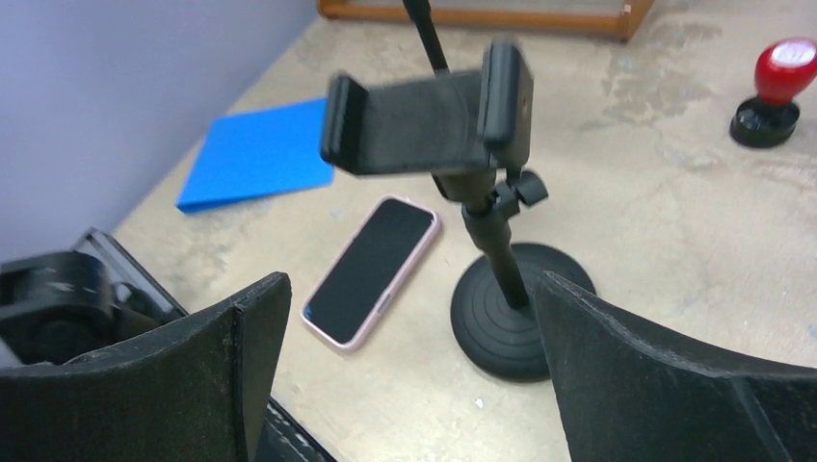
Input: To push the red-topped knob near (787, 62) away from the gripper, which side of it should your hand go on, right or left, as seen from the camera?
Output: left
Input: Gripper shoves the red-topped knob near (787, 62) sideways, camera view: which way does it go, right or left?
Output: right
